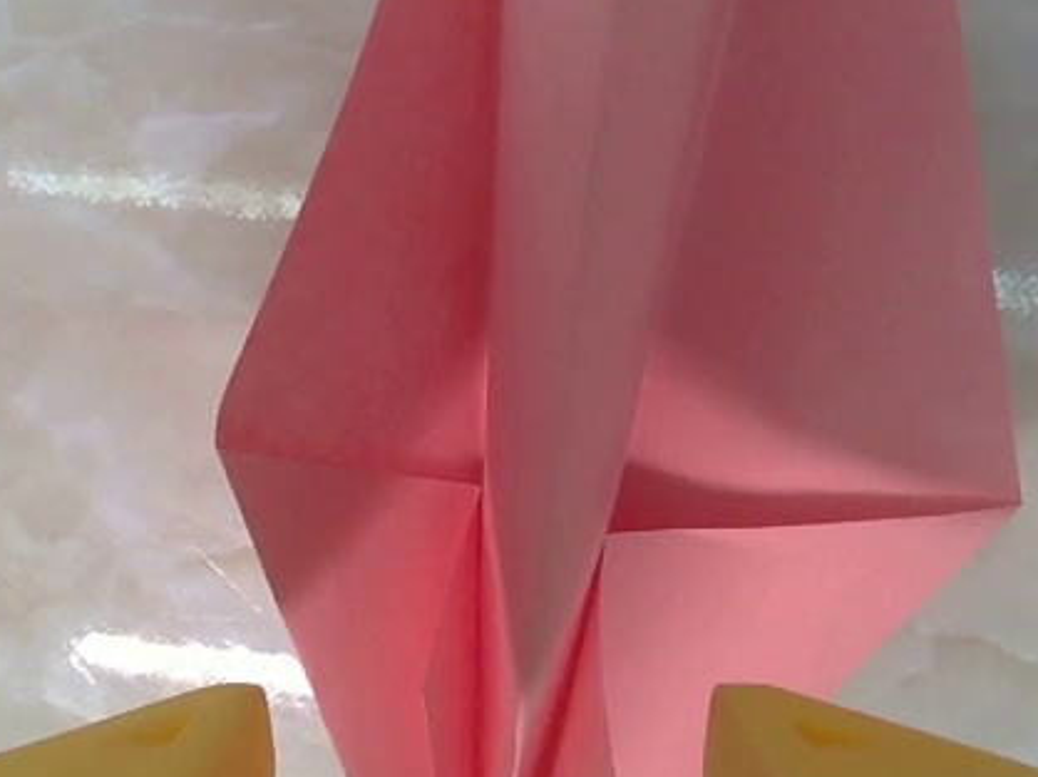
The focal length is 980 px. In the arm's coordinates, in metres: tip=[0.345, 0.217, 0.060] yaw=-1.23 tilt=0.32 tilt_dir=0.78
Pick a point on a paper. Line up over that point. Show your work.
Paper: pixel (696, 219)
Where the gripper would land: (537, 543)
Error right in the picture ≈ 0.020 m
Error up in the picture ≈ 0.048 m
Picture right, in the arm's axes = (cos(yaw), sin(yaw)) = (cos(-1.23), sin(-1.23)) = (0.334, -0.942)
Picture up, in the arm's axes = (-sin(yaw), cos(yaw)) = (0.942, 0.334)
Move = error right × picture right + error up × picture up = 0.020 × (0.334, -0.942) + 0.048 × (0.942, 0.334) = (0.052, -0.003) m
New position = tip + move = (0.345, 0.217) + (0.052, -0.003) = (0.397, 0.214) m
Distance to move = √(0.052² + (-0.003)²) = 0.052 m
Lined up before the move (within 0.02 m)? 0.052 ≥ 0.02, so no
